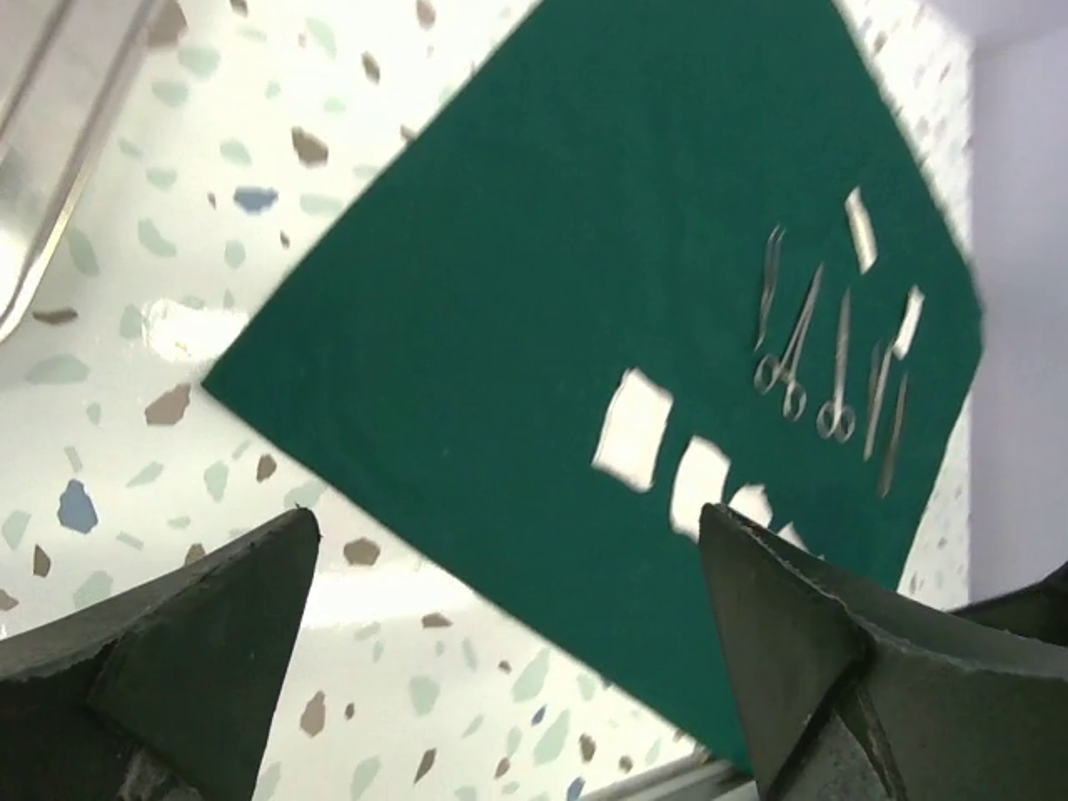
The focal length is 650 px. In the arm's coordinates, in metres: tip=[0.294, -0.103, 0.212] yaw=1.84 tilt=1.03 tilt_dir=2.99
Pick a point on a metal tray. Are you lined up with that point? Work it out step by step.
Metal tray: at (69, 50)
Going straight down, the gripper lands at: (290, 475)
Offset right in the image ~ -0.093 m
Offset up in the image ~ 0.175 m
Image right, in the arm's axes = (cos(yaw), sin(yaw)) = (cos(1.84), sin(1.84)) = (-0.266, 0.964)
Image up, in the arm's axes = (-sin(yaw), cos(yaw)) = (-0.964, -0.266)
Move = offset right * image right + offset up * image up = -0.093 * (-0.266, 0.964) + 0.175 * (-0.964, -0.266) = (-0.144, -0.136) m
Goal = tip + move = (0.294, -0.103) + (-0.144, -0.136) = (0.150, -0.239) m
Length of the move = sqrt((-0.144)**2 + (-0.136)**2) = 0.198 m
Lined up (within 0.02 m)? 0.198 >= 0.02, so no
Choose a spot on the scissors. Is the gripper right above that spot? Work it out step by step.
Scissors: at (773, 367)
Going straight down, the gripper lands at: (290, 475)
Offset right in the image ~ 0.371 m
Offset up in the image ~ 0.077 m
Image right, in the arm's axes = (cos(yaw), sin(yaw)) = (cos(1.84), sin(1.84)) = (-0.266, 0.964)
Image up, in the arm's axes = (-sin(yaw), cos(yaw)) = (-0.964, -0.266)
Move = offset right * image right + offset up * image up = 0.371 * (-0.266, 0.964) + 0.077 * (-0.964, -0.266) = (-0.173, 0.337) m
Goal = tip + move = (0.294, -0.103) + (-0.173, 0.337) = (0.121, 0.234) m
Length of the move = sqrt((-0.173)**2 + 0.337**2) = 0.379 m
Lined up (within 0.02 m)? 0.379 >= 0.02, so no
